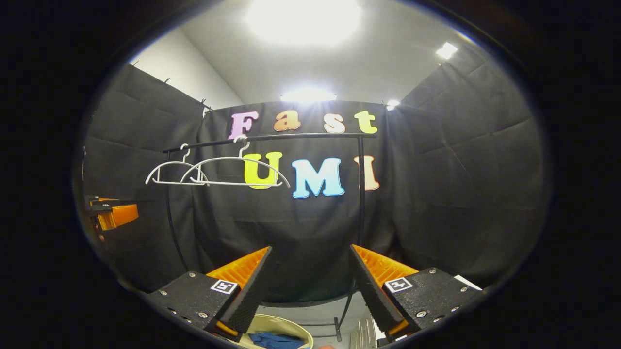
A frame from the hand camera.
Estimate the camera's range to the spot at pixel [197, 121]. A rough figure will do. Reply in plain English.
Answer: The camera is 1.1 m from the spot at pixel [197, 121].
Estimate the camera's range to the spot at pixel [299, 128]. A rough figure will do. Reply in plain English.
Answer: The camera is 1.2 m from the spot at pixel [299, 128].
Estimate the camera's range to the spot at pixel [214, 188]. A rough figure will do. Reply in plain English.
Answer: The camera is 1.0 m from the spot at pixel [214, 188].
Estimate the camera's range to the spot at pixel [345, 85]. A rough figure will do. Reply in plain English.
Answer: The camera is 2.2 m from the spot at pixel [345, 85].
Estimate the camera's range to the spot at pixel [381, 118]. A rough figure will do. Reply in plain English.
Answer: The camera is 1.2 m from the spot at pixel [381, 118].
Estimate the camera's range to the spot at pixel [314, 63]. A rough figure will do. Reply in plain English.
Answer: The camera is 1.8 m from the spot at pixel [314, 63].
